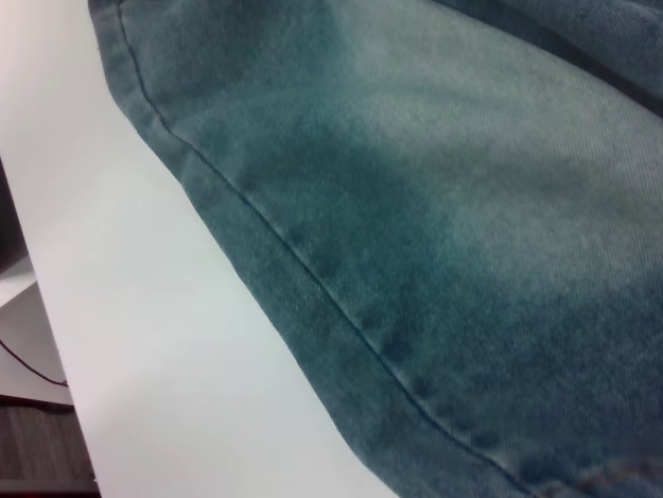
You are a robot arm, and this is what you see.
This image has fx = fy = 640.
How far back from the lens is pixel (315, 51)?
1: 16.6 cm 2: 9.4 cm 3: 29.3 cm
3
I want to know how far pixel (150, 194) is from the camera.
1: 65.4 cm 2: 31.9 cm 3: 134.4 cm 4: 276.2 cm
2
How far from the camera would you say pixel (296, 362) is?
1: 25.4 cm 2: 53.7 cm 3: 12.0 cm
1
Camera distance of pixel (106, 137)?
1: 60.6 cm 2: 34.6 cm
2
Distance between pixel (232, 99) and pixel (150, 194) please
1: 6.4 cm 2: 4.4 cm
1
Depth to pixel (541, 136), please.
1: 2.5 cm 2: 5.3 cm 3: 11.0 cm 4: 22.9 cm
4
